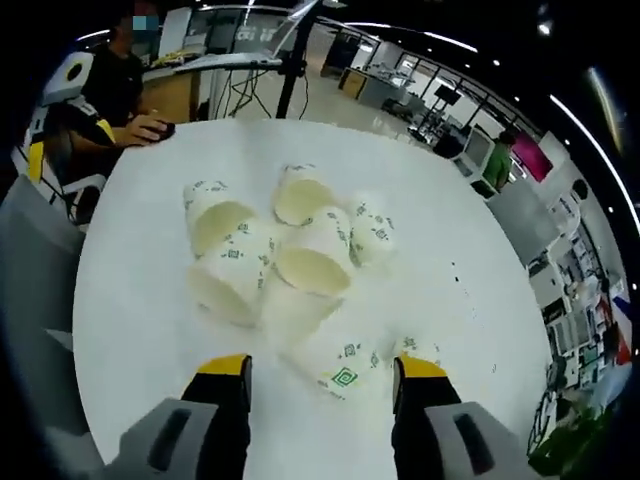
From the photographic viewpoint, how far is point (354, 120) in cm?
275.8

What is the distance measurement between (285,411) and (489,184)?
208.0cm

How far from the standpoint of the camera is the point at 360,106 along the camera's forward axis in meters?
3.499

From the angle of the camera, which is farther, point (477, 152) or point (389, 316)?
point (477, 152)

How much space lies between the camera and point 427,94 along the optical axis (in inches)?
133.00

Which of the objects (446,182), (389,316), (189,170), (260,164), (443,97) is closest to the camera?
(389,316)

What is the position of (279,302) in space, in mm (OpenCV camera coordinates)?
(-44, 48, 215)

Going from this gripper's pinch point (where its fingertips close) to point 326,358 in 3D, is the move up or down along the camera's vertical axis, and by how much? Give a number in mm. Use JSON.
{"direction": "down", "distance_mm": 22}

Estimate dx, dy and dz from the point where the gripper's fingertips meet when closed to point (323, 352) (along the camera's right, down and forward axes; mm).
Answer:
(-10, 16, 18)

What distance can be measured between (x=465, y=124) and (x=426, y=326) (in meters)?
5.350

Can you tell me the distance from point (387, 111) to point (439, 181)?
15.402 ft

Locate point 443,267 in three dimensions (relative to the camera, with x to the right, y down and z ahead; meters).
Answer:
(0.224, 0.019, 0.338)

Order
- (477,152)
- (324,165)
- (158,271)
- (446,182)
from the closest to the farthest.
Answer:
1. (158,271)
2. (324,165)
3. (446,182)
4. (477,152)

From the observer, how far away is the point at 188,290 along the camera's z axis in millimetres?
186

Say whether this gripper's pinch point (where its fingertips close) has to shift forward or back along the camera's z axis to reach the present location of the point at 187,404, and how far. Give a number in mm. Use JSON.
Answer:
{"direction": "back", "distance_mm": 76}

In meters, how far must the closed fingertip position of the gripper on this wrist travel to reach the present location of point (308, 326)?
0.088

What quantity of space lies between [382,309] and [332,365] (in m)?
0.125

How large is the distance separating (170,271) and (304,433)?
21.8 cm

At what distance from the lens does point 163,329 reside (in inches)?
6.11

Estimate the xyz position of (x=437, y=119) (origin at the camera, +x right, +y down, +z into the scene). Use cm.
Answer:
(255.8, -302.8, 335.4)

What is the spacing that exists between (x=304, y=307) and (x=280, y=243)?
0.073 meters

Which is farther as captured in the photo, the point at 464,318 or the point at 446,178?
the point at 446,178

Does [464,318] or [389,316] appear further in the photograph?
[464,318]

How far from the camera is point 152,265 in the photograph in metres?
0.182

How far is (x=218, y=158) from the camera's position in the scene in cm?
30.5

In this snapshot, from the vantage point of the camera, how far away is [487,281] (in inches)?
14.99

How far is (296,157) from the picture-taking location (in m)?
0.368
